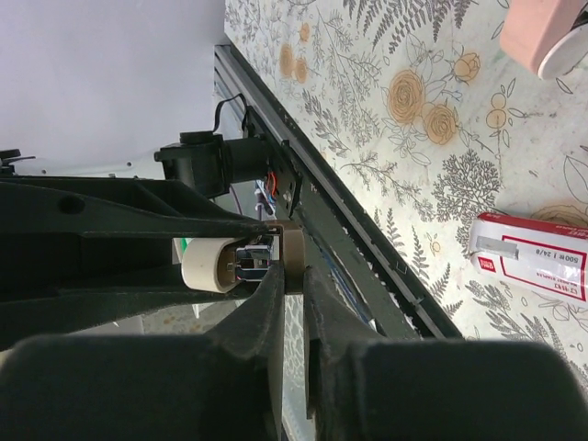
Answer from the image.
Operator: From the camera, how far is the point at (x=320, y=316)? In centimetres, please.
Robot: about 8.7 centimetres
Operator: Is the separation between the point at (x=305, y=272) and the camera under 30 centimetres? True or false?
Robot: true
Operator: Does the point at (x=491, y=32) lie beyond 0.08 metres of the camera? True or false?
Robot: true
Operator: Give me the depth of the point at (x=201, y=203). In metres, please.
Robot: about 0.191 metres
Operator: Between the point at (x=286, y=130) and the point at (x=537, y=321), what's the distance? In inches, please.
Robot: about 14.4 inches
